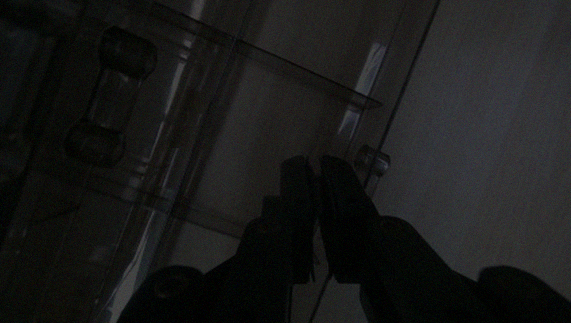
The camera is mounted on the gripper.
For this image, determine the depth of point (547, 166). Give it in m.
0.15
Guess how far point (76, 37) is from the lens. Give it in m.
0.06
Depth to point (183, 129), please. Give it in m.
0.13
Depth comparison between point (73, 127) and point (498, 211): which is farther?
point (498, 211)
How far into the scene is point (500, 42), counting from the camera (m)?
0.14
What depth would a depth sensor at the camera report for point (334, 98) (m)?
0.14
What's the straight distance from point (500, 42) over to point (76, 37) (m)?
0.17
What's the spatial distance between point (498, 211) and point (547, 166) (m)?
0.04
